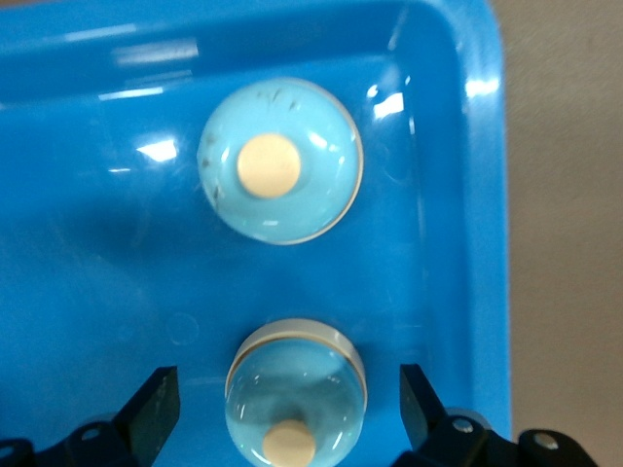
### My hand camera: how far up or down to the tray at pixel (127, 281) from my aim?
Up 1.4 inches

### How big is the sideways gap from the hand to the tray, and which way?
Left 3.0 inches

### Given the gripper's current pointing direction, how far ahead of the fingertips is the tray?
0.6 inches

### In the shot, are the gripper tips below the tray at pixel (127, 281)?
Yes

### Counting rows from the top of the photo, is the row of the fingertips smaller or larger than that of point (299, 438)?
Smaller

